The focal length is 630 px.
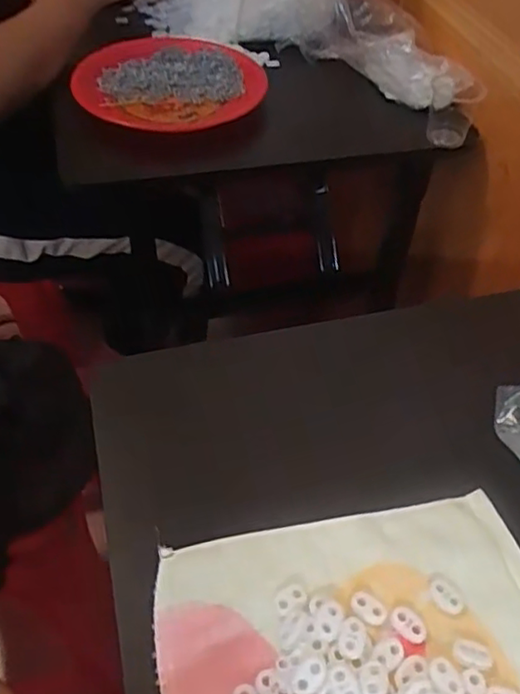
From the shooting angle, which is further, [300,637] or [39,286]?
[39,286]

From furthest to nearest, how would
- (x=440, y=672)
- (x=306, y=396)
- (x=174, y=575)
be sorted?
(x=306, y=396) > (x=174, y=575) > (x=440, y=672)

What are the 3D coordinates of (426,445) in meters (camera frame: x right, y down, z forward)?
(0.186, 0.110, 0.701)

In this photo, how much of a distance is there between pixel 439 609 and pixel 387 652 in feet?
0.144

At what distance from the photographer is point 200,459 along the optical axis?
73.7 cm

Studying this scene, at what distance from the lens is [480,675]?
0.352 m

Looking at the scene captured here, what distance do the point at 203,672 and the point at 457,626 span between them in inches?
5.88

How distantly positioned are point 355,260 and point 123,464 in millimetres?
529

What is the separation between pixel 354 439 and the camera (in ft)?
2.335

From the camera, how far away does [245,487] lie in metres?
0.750

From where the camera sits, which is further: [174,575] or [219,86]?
[219,86]

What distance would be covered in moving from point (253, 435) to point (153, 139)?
1.209ft

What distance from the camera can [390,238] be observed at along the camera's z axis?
0.980 metres

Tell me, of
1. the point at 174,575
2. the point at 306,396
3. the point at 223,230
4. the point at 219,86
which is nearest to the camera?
the point at 174,575

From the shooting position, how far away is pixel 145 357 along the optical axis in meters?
0.649

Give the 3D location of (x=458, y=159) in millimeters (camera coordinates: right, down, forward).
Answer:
(256, -243, 803)

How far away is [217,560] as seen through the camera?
0.399m

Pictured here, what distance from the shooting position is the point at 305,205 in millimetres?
933

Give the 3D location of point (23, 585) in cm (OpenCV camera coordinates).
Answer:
(-27.9, 28.1, 76.0)

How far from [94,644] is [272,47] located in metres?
0.865

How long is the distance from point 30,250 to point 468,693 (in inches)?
32.39

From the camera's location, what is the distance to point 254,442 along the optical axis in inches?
28.43
